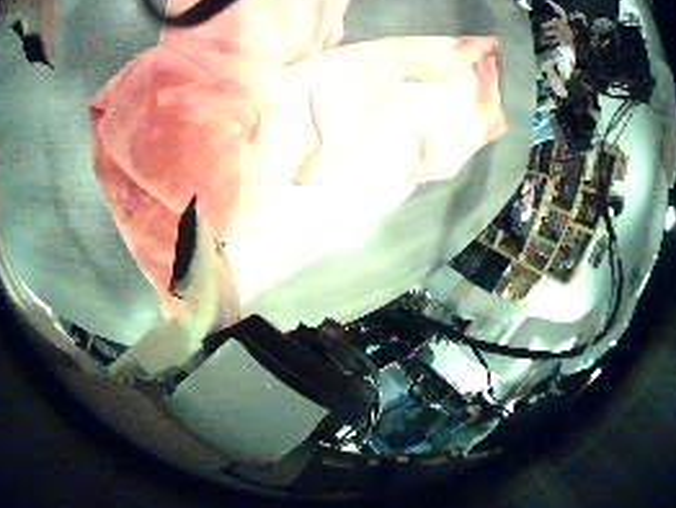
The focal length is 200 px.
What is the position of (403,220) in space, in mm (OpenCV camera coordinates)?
(98, -44, 291)

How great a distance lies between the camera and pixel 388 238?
0.980ft

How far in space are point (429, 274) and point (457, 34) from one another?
0.478m

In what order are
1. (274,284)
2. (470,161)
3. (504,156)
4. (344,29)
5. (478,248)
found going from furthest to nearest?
1. (478,248)
2. (504,156)
3. (470,161)
4. (274,284)
5. (344,29)

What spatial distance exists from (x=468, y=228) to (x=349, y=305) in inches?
12.99

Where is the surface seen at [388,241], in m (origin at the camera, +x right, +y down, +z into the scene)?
(0.075, -0.016, 0.302)

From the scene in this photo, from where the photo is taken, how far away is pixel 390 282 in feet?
1.262

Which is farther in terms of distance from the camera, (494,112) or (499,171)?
(499,171)

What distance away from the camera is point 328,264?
273 mm

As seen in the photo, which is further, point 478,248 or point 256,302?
point 478,248

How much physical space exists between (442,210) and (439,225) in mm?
35

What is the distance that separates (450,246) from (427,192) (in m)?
0.213

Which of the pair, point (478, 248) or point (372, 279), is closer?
point (372, 279)

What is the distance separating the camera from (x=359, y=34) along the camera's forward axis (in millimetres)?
100

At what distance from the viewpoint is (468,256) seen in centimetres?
211.0

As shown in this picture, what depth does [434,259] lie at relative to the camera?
42.9 centimetres

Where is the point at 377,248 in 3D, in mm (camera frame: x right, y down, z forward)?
(58, -6, 302)

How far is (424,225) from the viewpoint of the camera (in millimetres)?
329

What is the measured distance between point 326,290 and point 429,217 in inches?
7.93

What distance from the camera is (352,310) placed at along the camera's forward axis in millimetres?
384

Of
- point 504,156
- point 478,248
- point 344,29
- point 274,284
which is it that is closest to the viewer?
point 344,29

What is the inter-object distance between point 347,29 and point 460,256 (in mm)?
2513

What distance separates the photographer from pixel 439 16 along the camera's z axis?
10.5 cm
